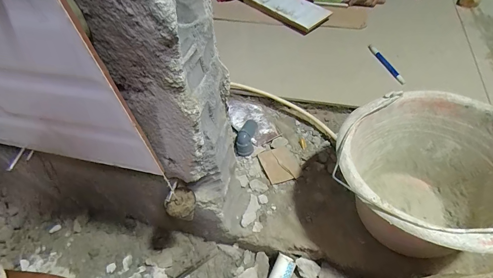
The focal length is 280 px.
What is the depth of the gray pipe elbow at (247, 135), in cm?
56.5
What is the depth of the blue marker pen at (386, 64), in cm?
65.0
